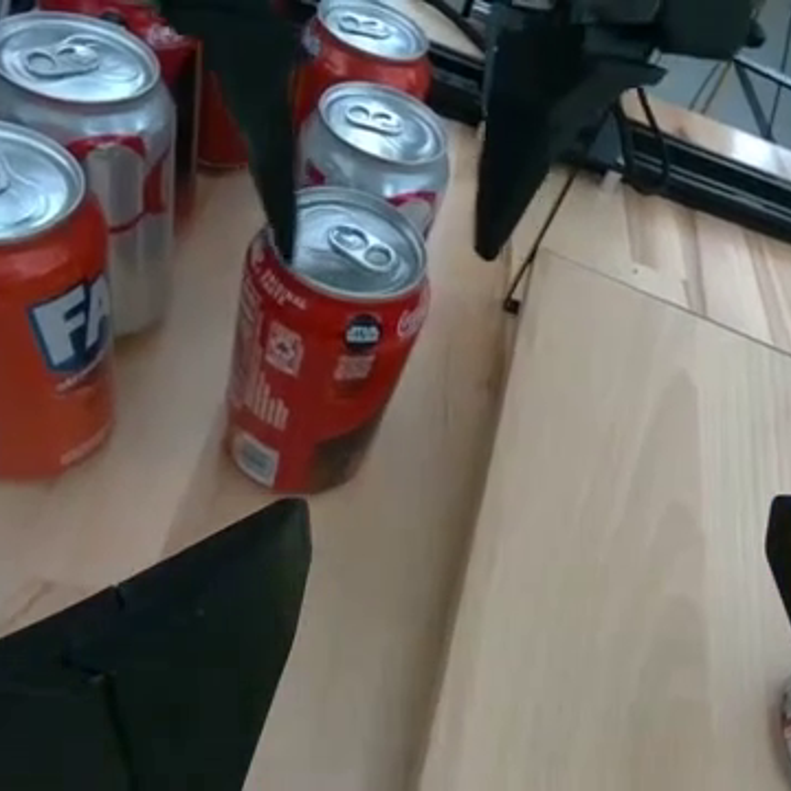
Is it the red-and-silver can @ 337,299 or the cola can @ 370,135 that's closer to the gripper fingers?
red-and-silver can

